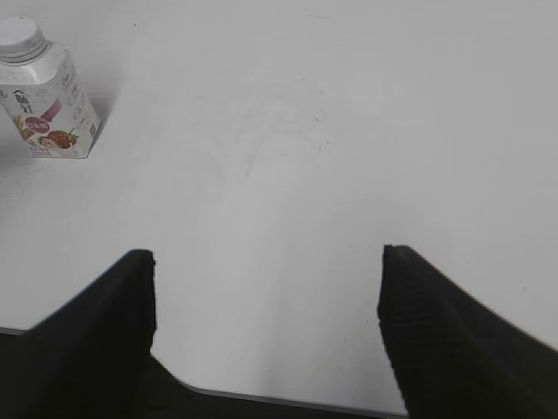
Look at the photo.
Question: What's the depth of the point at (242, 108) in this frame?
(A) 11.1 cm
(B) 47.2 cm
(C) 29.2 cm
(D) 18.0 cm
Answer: (B) 47.2 cm

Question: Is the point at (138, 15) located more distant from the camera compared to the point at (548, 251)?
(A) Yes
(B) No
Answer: (A) Yes

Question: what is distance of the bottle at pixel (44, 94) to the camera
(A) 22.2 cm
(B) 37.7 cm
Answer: (B) 37.7 cm

